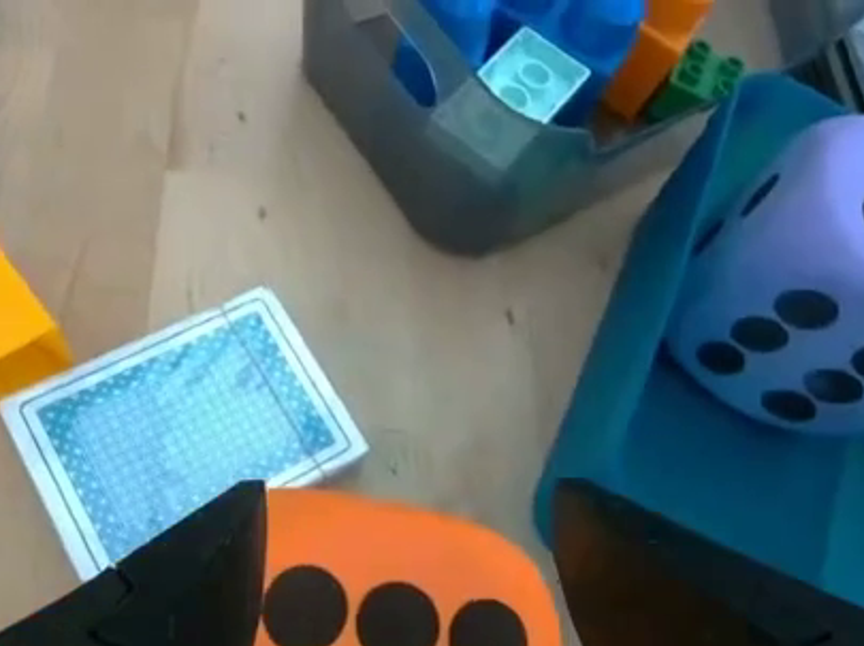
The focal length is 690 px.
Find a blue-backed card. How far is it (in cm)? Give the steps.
Position in the image: (188, 427)
Endpoints: (38, 495), (320, 369)
Span in the image = sqrt((320 - 38)^2 + (495 - 369)^2) = 309 px
Actual span: about 9.0 cm
Distance from the camera = focal length * actual span / span in the image = 690 * 9.0 / 309 = 20.1 cm
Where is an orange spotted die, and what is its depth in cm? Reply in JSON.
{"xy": [389, 619], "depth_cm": 13.7}
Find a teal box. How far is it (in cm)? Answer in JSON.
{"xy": [658, 427], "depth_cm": 25.7}
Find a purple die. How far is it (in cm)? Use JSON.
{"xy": [850, 278], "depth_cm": 19.7}
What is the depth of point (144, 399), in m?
0.207
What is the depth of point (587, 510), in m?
0.092
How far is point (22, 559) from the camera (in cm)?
20.1
